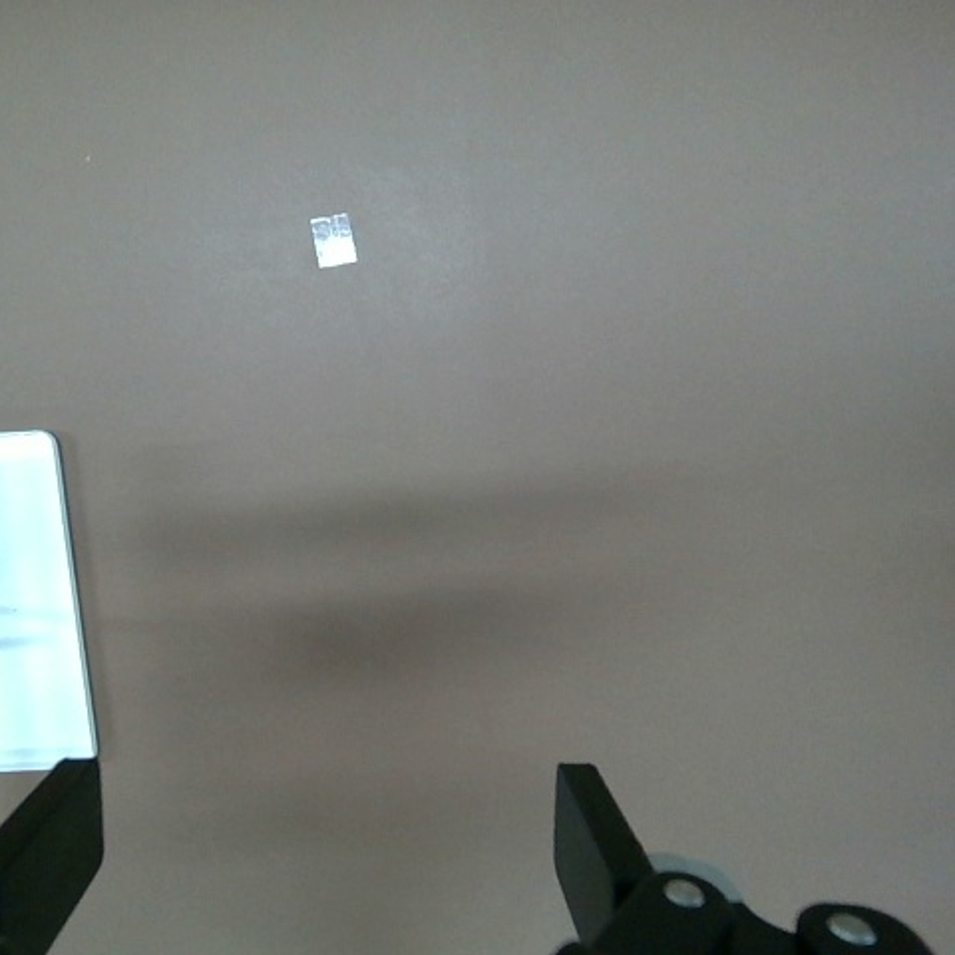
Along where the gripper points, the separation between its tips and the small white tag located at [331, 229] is 0.34 meters.
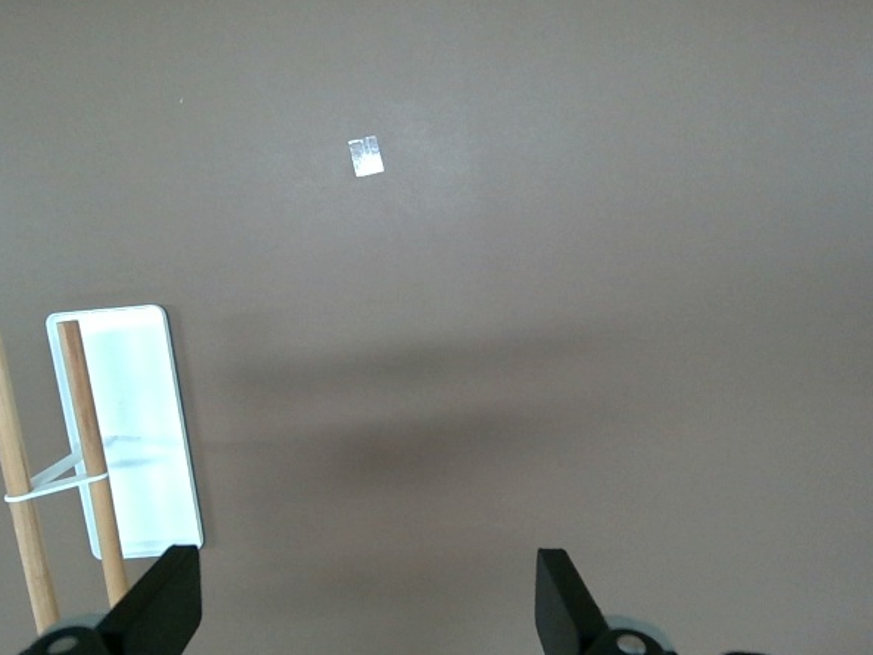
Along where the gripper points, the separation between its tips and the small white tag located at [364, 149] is 0.34 meters.
